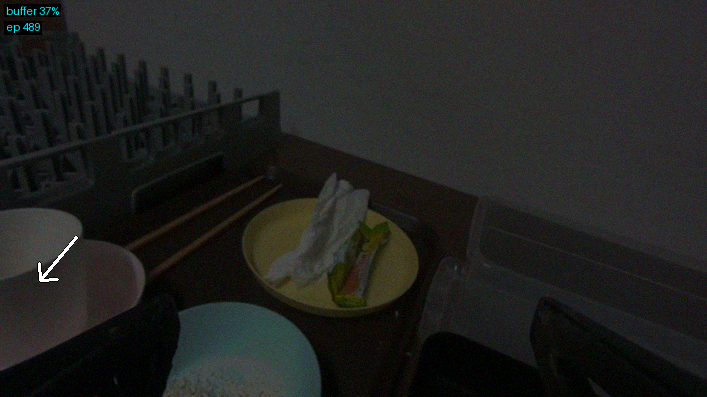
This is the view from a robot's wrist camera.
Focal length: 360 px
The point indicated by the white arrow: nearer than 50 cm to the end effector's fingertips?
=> Yes.
